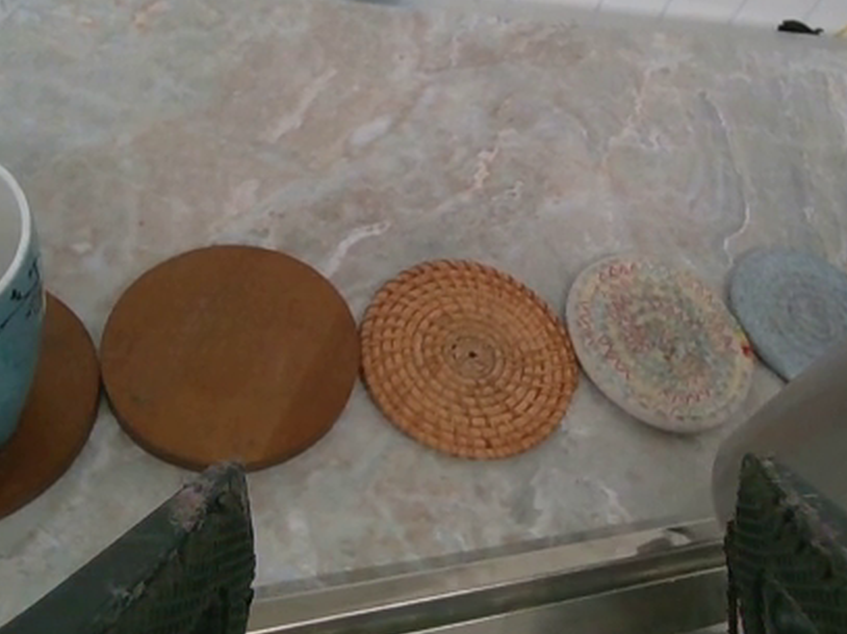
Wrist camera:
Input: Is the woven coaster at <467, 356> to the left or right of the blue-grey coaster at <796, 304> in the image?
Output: left
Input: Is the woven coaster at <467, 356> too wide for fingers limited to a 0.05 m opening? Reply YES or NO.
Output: YES
